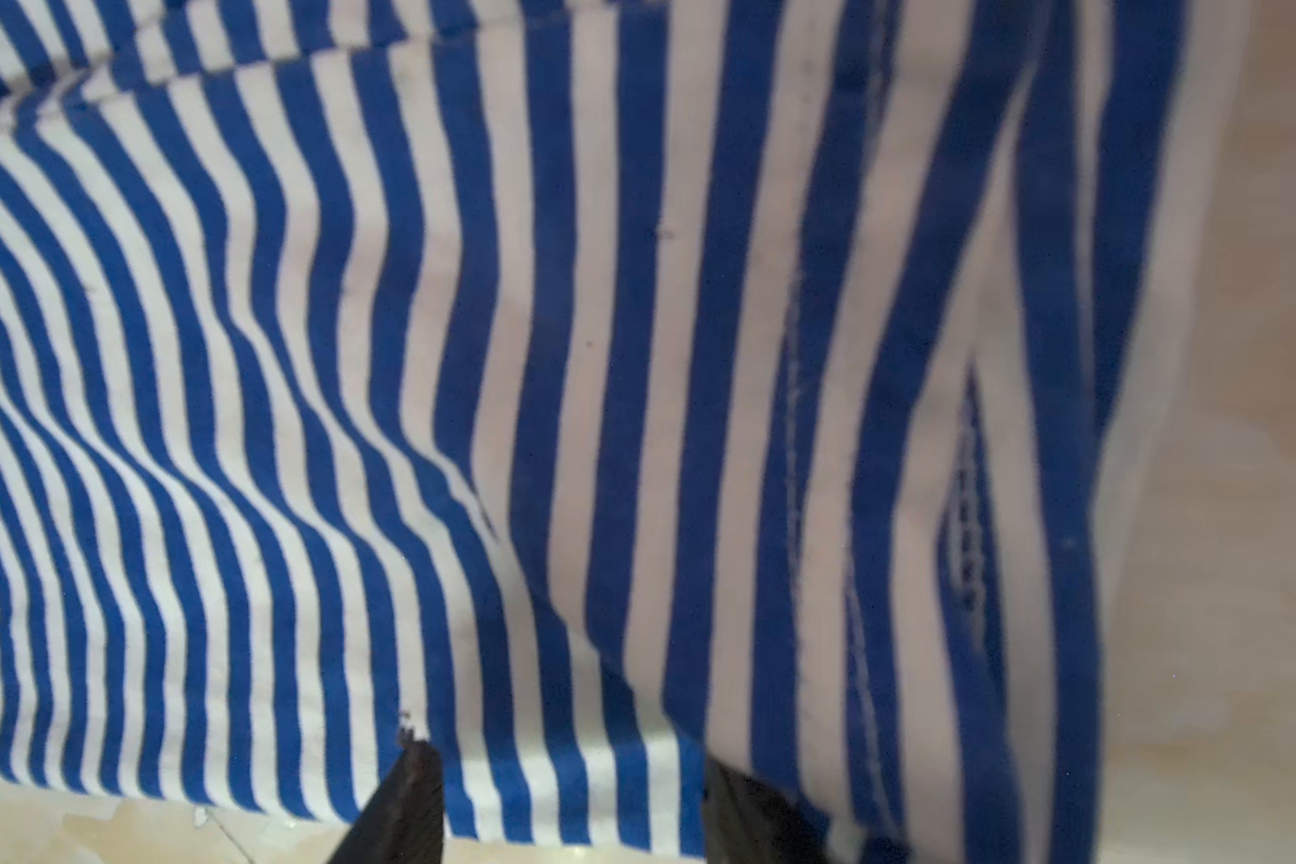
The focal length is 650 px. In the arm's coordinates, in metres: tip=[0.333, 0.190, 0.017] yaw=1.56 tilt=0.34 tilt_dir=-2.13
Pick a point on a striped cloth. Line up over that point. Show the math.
Striped cloth: at (470, 290)
Going straight down, the gripper lands at: (594, 746)
Error right in the picture ≈ -0.018 m
Error up in the picture ≈ 0.065 m
Picture right, in the arm's axes = (cos(yaw), sin(yaw)) = (cos(1.56), sin(1.56)) = (0.011, 1.000)
Picture up, in the arm's axes = (-sin(yaw), cos(yaw)) = (-1.000, 0.011)
Move = error right * picture right + error up * picture up = -0.018 * (0.011, 1.000) + 0.065 * (-1.000, 0.011) = (-0.065, -0.017) m
Target = tip + move = (0.333, 0.190) + (-0.065, -0.017) = (0.268, 0.173) m
Distance to move = sqrt((-0.065)^2 + (-0.017)^2) = 0.067 m
Lined up before moving (within 0.02 m)? 0.067 >= 0.02, so no
